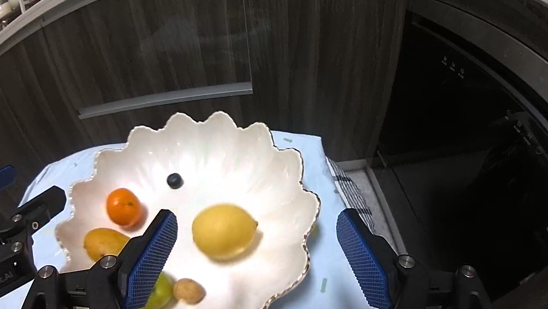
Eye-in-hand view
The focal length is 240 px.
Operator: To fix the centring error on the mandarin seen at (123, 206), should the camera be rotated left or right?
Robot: Left
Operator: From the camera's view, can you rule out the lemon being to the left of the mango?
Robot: Yes
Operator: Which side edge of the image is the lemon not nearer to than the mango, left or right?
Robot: Left
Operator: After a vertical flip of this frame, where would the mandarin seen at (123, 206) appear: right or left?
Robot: Left
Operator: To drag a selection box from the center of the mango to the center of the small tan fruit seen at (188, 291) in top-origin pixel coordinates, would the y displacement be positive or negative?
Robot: Positive
